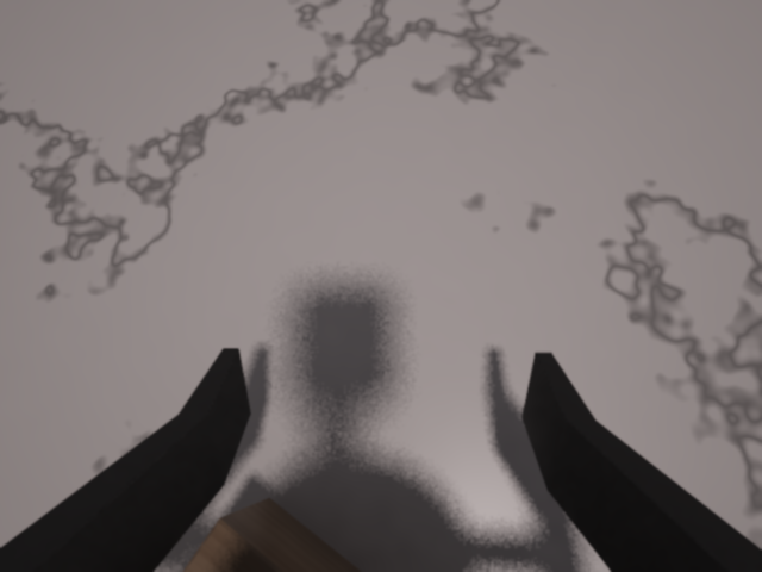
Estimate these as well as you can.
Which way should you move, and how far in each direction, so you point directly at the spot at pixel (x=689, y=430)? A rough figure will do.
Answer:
Right: 0.09 metres / down: 0.03 metres
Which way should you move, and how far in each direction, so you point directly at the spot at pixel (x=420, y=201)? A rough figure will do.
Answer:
Right: 0.01 metres / up: 0.02 metres
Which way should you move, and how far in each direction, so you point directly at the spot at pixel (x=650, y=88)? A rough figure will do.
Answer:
Right: 0.10 metres / up: 0.06 metres
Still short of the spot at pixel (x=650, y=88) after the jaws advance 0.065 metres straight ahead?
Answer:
Yes
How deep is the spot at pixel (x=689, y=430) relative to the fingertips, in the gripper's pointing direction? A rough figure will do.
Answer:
Around 0.01 metres
